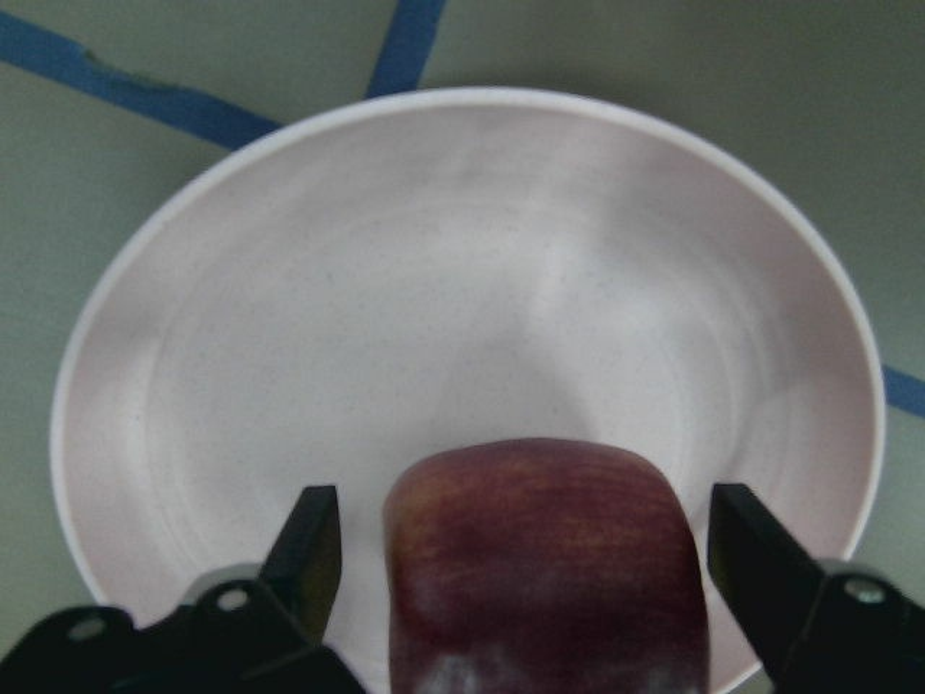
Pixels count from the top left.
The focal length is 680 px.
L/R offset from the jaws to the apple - 0.2 cm right
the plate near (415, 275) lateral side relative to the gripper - left
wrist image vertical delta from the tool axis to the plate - 5.3 cm up
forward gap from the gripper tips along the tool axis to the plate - 1.5 cm
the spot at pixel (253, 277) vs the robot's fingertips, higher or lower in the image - higher
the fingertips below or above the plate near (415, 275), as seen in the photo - below
